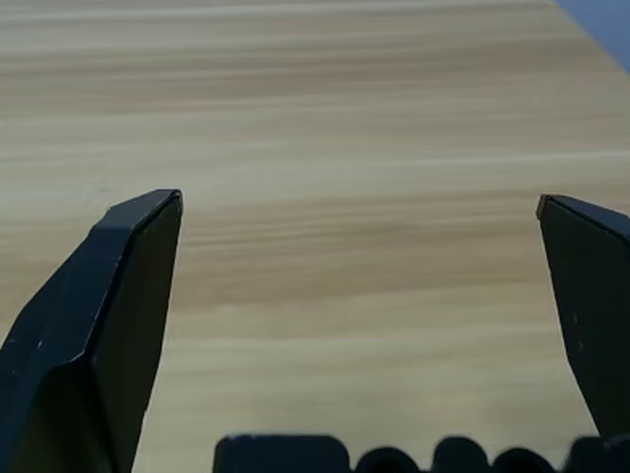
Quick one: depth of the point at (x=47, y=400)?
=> From the viewpoint of this photo, the point at (x=47, y=400) is 0.079 meters away.
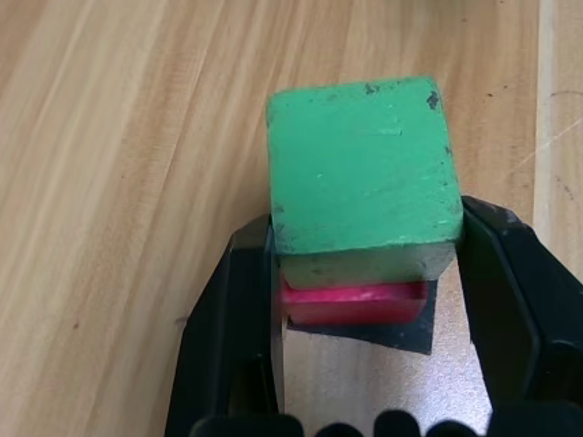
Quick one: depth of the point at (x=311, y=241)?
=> From the viewpoint of this photo, the point at (x=311, y=241) is 0.113 meters away.
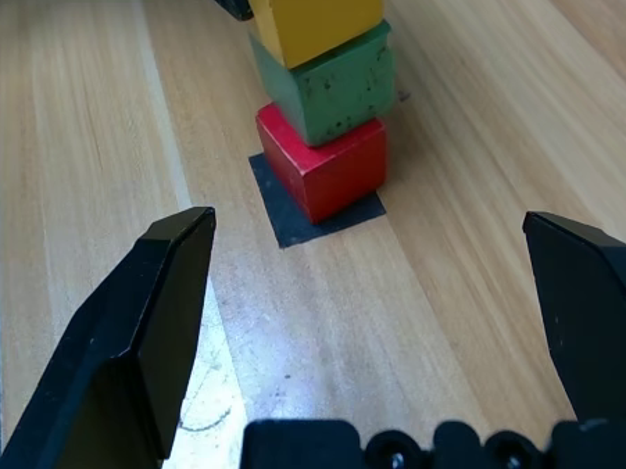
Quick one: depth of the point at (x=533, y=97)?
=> From the viewpoint of this photo, the point at (x=533, y=97) is 0.265 meters away.
